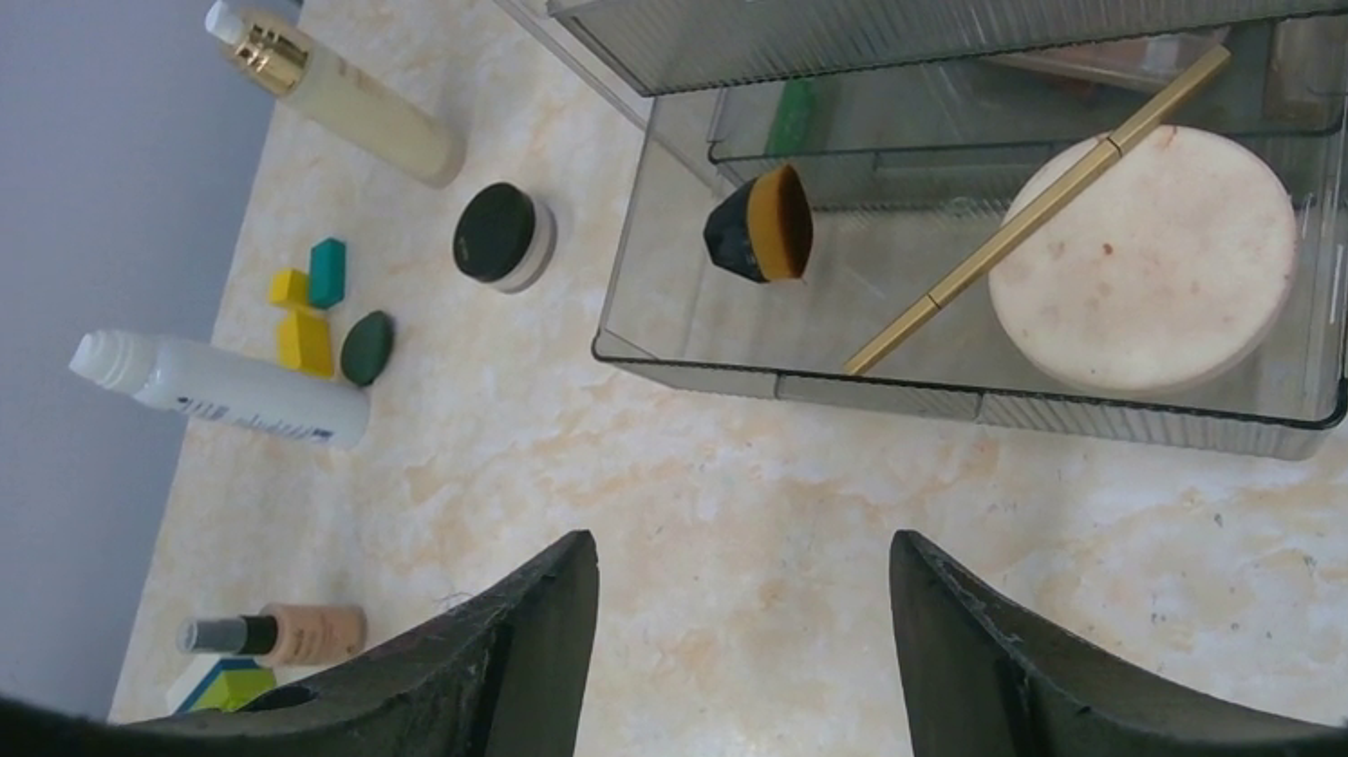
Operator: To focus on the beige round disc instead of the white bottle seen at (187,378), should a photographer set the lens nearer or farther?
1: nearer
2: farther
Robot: 1
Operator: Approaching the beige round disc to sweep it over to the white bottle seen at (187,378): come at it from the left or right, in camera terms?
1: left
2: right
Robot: 2
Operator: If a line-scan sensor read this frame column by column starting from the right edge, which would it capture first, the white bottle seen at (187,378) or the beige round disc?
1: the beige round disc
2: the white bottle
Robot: 1
